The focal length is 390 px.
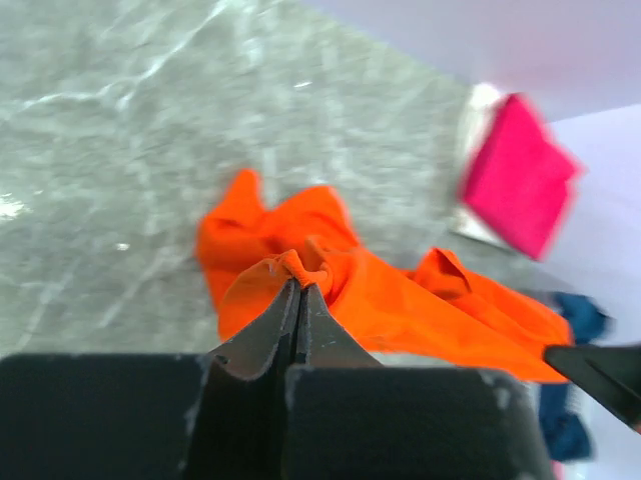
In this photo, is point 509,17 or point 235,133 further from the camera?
point 509,17

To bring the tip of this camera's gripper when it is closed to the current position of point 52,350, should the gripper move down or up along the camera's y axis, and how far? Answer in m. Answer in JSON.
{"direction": "down", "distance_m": 0.065}

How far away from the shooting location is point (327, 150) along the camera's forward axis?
46.0 centimetres

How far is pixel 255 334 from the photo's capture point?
0.092m

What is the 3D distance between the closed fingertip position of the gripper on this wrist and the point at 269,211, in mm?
256

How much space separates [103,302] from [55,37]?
206mm

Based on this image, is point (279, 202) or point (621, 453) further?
point (621, 453)

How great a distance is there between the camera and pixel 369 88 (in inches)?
19.75

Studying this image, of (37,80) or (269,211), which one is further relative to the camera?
(269,211)

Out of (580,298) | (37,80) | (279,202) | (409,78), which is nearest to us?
(37,80)

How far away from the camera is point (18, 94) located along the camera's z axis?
0.914 ft

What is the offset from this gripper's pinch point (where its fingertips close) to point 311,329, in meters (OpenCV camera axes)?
(0.004, 0.003, -0.054)

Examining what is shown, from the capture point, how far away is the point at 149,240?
0.338 m

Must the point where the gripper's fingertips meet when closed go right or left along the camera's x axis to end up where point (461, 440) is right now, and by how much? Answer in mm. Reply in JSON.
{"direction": "right", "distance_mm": 17}

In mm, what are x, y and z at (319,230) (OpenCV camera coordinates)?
(1, -13, 414)

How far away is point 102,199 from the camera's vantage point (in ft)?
1.031

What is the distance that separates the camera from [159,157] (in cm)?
34.2

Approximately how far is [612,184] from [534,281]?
0.774 ft

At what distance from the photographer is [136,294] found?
332 mm

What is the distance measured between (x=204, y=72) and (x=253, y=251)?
6.85 inches

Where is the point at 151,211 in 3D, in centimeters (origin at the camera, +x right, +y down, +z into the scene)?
(-14.5, -2.7, 33.8)

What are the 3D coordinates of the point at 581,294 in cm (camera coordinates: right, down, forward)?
(51.7, 10.3, 76.5)

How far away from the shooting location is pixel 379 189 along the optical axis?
0.517 m

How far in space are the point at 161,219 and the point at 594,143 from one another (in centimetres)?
81.1

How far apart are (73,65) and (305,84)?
227 mm

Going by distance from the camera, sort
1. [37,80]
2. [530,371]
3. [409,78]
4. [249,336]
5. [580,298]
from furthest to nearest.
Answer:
[580,298], [409,78], [530,371], [37,80], [249,336]

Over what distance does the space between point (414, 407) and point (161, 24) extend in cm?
39.7
